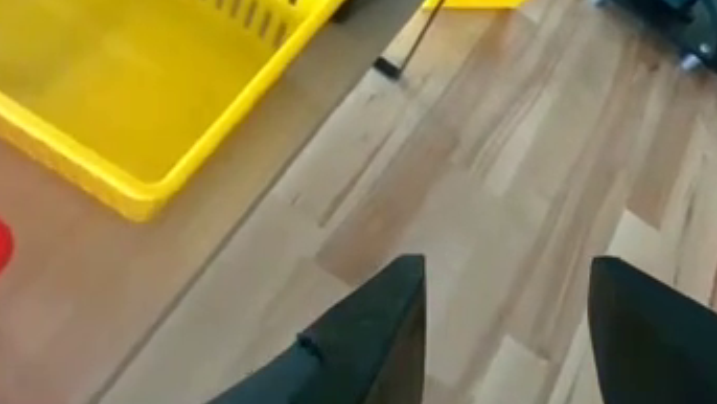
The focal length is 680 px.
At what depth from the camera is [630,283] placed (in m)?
0.089

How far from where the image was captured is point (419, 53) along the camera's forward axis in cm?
50.7

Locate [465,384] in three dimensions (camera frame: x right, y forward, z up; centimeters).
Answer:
(6.5, 40.7, -10.9)

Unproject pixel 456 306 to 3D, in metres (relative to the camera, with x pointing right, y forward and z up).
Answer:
(0.063, 0.427, -0.066)

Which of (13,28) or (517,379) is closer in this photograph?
(13,28)

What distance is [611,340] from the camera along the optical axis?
0.091 meters

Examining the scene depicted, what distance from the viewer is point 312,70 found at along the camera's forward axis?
294 mm

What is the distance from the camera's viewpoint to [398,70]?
0.495 metres

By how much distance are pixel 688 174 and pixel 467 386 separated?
0.276 m

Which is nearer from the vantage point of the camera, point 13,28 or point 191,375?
point 13,28

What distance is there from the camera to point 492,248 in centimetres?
45.2

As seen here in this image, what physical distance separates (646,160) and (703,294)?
11.5cm

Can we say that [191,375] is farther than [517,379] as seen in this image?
No

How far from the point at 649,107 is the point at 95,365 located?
1.580ft

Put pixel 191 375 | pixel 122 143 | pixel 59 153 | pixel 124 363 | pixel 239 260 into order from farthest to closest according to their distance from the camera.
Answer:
1. pixel 239 260
2. pixel 191 375
3. pixel 122 143
4. pixel 124 363
5. pixel 59 153

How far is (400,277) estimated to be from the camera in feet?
0.312

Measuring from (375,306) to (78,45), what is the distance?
22.6 centimetres

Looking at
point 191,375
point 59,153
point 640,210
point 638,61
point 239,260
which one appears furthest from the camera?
point 638,61

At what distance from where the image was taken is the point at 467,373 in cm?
41.1

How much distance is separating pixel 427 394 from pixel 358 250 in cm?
9.6

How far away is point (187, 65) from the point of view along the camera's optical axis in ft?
0.906

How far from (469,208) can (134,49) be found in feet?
0.838

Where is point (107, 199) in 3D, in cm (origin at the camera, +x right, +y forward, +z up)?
(-8.0, 23.5, 0.1)
